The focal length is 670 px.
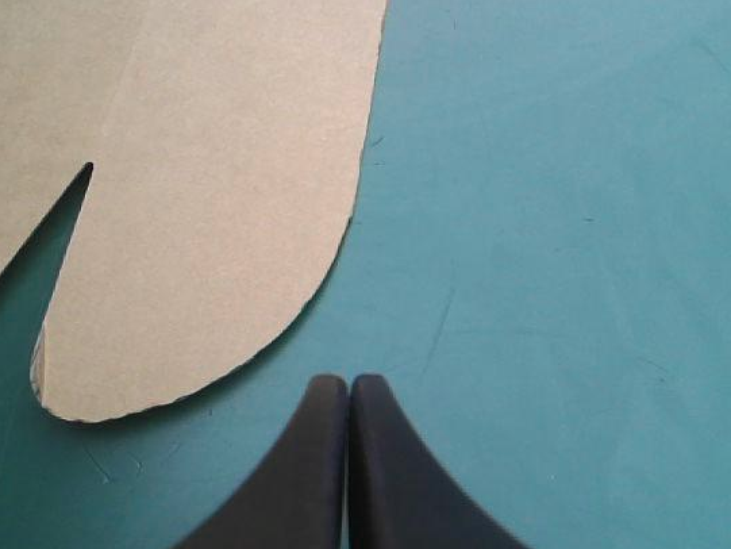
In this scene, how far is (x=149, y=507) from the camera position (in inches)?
8.17

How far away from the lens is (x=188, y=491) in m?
0.210

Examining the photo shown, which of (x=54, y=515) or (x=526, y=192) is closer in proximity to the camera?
(x=54, y=515)

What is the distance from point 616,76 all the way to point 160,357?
0.218 metres

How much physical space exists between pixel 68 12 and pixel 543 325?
9.08 inches

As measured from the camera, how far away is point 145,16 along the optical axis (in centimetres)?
27.8

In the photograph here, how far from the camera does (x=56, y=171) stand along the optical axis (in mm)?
246

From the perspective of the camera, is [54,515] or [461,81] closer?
[54,515]

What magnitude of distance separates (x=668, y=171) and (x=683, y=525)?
0.435 feet

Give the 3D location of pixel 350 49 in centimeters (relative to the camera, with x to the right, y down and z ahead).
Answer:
(-0.6, -9.6, 28.0)

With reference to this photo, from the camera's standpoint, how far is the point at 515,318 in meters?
0.241

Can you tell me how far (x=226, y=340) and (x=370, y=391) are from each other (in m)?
0.128

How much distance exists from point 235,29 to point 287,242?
10.2cm

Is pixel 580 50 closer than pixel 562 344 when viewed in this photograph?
No

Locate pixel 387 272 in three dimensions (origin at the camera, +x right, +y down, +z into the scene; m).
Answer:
(0.008, -0.001, 0.244)

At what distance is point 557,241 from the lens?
0.836ft

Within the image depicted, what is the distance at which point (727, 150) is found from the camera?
278mm

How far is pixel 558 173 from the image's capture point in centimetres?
26.7

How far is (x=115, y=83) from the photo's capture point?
10.37 inches

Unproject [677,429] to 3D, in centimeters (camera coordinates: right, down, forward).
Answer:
(10.4, 5.1, 23.1)

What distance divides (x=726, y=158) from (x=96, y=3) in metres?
0.269
